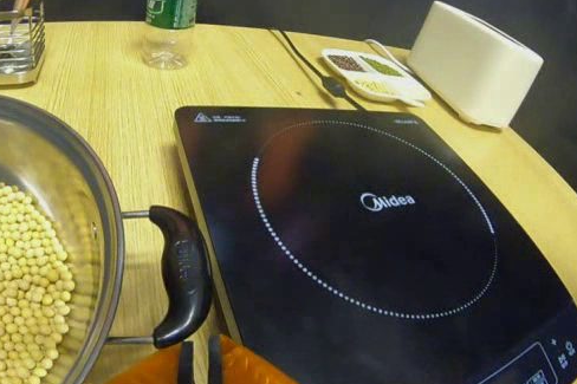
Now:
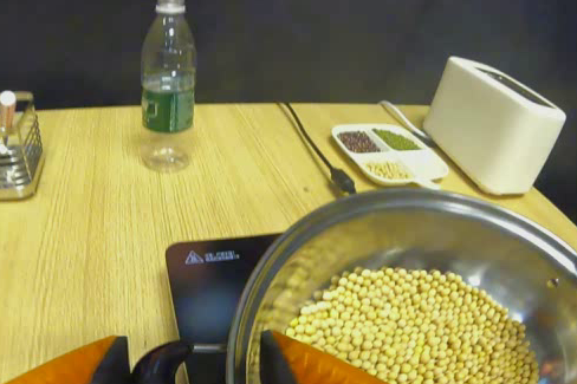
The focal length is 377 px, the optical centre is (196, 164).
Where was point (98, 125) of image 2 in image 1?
[97, 33]
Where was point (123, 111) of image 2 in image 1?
[121, 24]
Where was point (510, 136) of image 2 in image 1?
[490, 69]
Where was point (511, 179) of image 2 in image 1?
[490, 110]
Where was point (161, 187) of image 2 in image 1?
[160, 80]
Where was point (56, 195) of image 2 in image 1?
[56, 84]
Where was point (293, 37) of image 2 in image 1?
out of view
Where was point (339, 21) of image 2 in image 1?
out of view
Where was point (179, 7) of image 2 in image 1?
out of view
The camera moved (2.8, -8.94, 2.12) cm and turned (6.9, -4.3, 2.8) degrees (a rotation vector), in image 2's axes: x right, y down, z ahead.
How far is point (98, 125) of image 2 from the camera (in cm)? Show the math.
In image 1: (97, 33)
Lens distortion: too large to triangulate
Depth by eye ≈ 57.4 cm
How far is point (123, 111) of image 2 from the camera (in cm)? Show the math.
In image 1: (121, 24)
Lens distortion: too large to triangulate
Depth by eye ≈ 62.8 cm
